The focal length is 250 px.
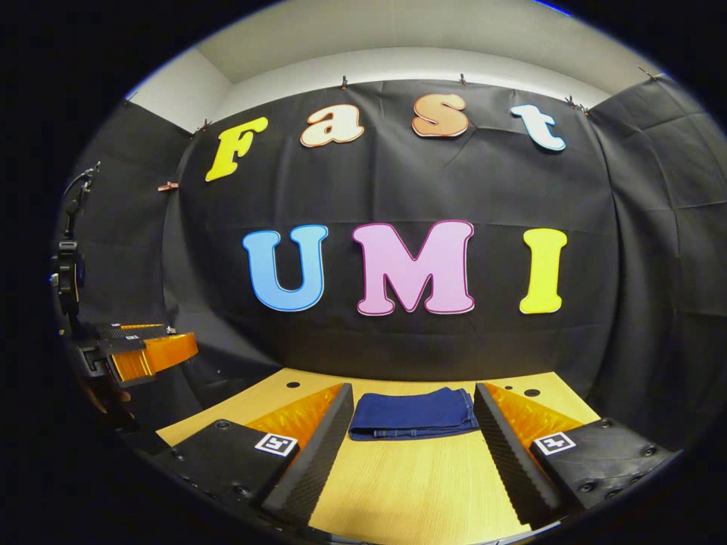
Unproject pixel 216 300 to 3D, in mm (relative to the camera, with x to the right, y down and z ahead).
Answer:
(-648, 128, 928)

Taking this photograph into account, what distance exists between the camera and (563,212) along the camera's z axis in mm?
616

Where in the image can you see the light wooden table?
(413, 484)

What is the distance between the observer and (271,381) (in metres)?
0.851

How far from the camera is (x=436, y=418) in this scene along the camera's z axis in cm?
52.5

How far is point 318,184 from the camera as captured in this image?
2.612 feet

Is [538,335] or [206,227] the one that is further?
[206,227]

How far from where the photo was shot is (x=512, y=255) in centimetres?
65.7

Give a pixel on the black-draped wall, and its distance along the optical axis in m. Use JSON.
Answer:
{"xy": [413, 189], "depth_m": 0.729}

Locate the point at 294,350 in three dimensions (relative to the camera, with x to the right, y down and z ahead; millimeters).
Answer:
(-278, 341, 890)

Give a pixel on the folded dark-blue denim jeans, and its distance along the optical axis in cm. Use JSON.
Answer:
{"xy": [413, 413], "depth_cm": 56.9}

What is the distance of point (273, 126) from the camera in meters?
0.837

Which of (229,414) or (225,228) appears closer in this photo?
(229,414)

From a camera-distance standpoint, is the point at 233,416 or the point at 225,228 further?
the point at 225,228

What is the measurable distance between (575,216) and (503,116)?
1.765ft

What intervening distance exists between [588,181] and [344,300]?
3.532 feet

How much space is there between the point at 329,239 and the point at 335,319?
30.0 centimetres

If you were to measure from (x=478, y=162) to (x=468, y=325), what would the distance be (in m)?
0.627

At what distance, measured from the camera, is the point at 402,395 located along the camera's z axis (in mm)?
712

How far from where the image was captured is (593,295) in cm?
57.6
